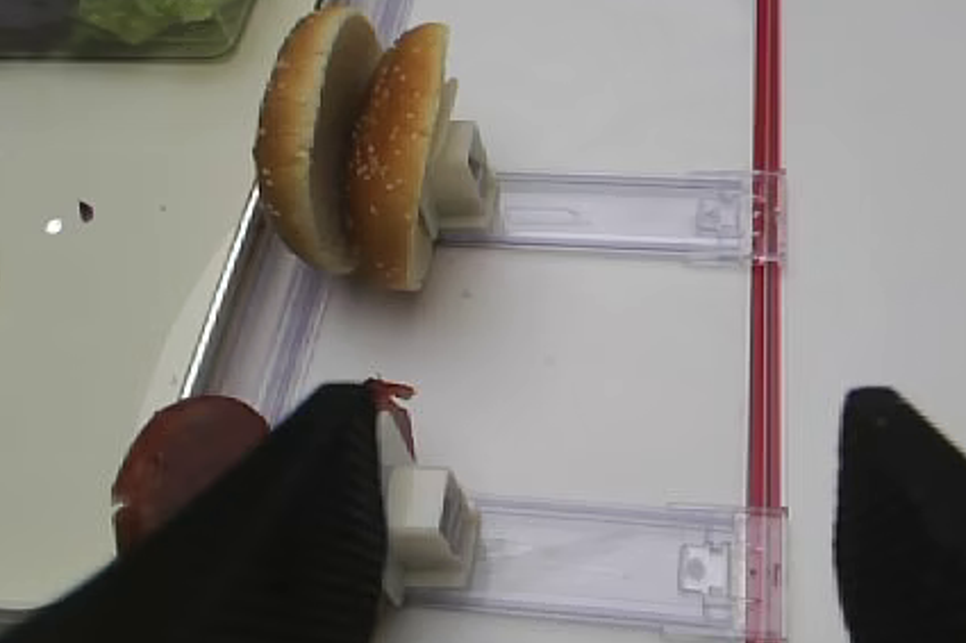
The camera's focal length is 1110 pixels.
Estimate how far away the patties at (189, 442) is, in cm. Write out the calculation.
True size ≈ 4.7 cm
Edge pixels: (115, 506), (240, 400)
Size in pixels = sqrt((240 - 115)^2 + (506 - 400)^2) = 164 px
Depth = focal length * true size / size in pixels = 1110 * 4.7 / 164 = 31.8 cm
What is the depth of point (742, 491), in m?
0.349
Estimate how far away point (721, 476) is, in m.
0.352
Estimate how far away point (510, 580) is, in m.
0.336
